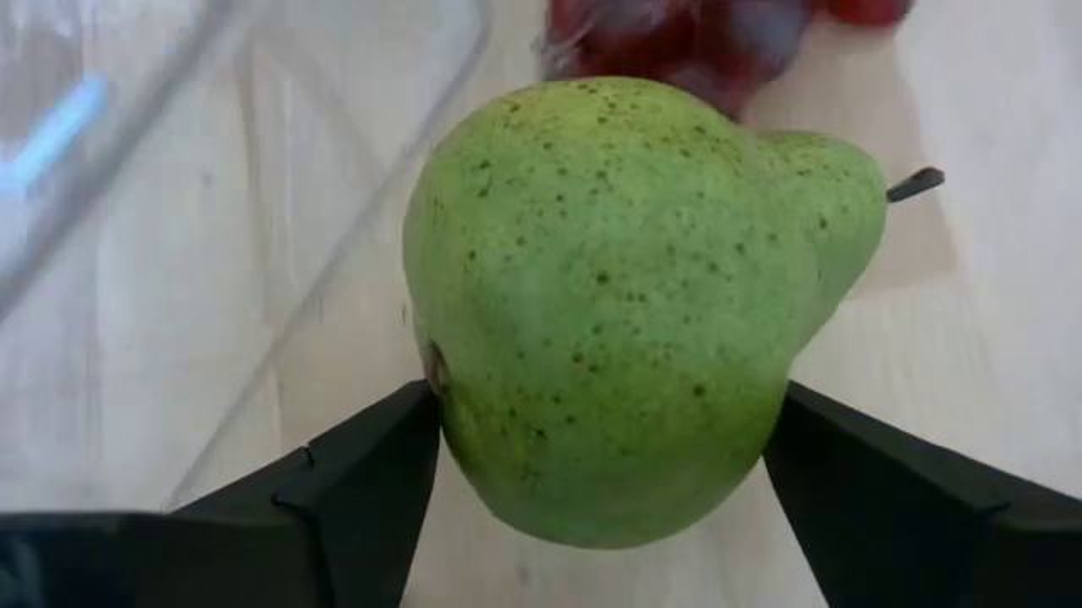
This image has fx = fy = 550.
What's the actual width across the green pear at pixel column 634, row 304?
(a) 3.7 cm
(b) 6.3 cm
(b) 6.3 cm
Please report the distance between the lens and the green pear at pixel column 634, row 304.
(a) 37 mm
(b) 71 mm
(b) 71 mm
